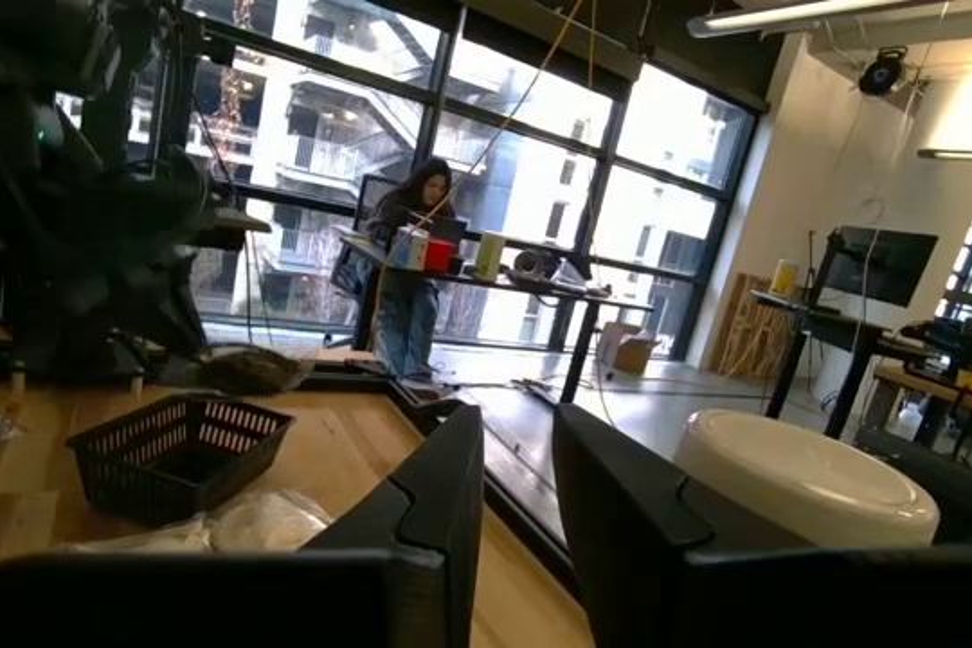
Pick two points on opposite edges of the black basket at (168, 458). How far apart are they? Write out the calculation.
True size ≈ 16.9 cm
Opposite edges: (86, 492), (286, 415)
Size in pixels = sqrt((286 - 86)^2 + (492 - 415)^2) = 214 px
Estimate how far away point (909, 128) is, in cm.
441.2
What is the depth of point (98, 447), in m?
0.445
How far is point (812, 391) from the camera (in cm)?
387.4
